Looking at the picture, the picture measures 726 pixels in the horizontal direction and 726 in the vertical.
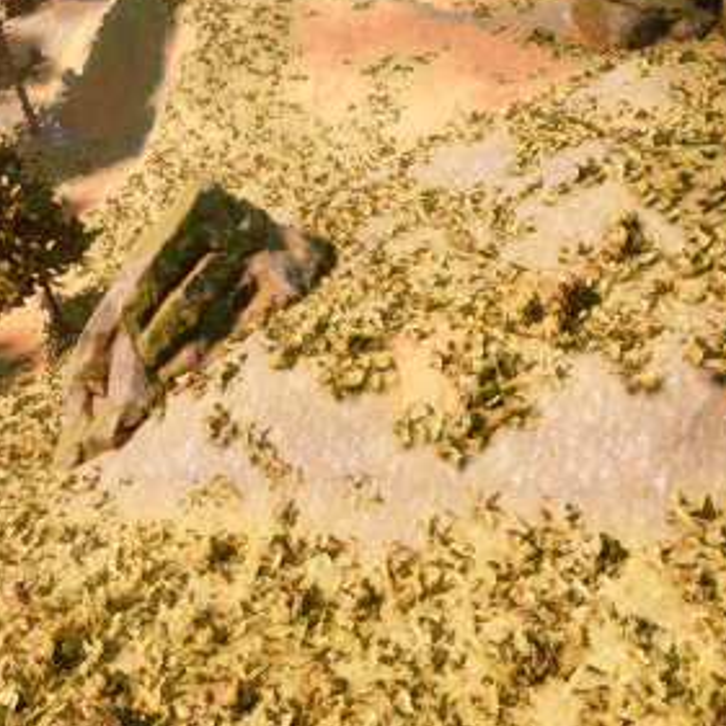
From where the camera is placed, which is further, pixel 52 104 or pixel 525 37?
pixel 52 104

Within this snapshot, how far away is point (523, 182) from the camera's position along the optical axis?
1633 centimetres

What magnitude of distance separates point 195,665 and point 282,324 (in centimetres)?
566

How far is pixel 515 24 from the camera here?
98.5 ft

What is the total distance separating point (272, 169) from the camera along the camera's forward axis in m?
26.3

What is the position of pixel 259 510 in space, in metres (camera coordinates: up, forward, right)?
(-2.20, 13.38, -1.63)

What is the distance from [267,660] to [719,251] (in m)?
8.84

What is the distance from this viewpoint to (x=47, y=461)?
17.3m

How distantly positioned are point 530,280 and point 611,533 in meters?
4.62

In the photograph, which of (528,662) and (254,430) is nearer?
(528,662)

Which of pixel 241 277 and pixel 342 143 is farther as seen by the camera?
pixel 342 143

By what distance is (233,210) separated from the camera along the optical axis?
16860 millimetres

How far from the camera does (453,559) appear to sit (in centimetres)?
1153

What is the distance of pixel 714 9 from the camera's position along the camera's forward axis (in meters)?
28.1

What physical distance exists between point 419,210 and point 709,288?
23.1 ft

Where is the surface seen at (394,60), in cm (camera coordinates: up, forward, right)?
(1027, 2666, 104)

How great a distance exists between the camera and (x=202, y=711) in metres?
11.0

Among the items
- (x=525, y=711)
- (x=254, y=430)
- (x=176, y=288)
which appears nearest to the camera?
(x=525, y=711)

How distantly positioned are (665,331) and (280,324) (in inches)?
254

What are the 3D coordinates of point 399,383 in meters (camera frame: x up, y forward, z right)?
(-0.23, 12.98, 0.55)

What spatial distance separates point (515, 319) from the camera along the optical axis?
514 inches

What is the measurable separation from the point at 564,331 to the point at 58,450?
10434 millimetres

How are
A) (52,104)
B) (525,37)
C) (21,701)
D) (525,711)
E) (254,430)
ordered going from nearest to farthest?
1. (525,711)
2. (21,701)
3. (254,430)
4. (525,37)
5. (52,104)
